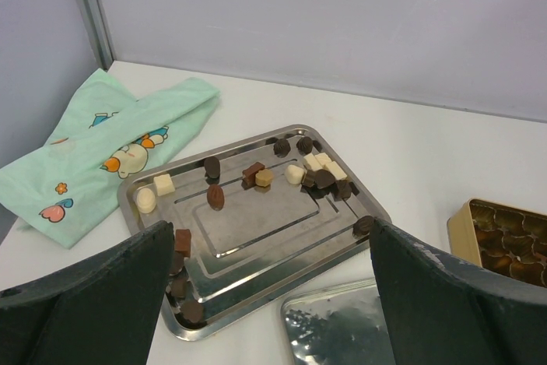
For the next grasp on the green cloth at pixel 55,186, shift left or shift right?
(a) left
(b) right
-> a
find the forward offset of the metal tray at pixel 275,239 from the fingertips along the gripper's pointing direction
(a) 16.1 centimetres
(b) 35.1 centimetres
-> a
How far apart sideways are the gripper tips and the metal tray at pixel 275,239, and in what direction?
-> Right by 0.4 centimetres.
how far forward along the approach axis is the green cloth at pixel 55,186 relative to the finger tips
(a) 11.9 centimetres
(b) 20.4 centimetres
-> b
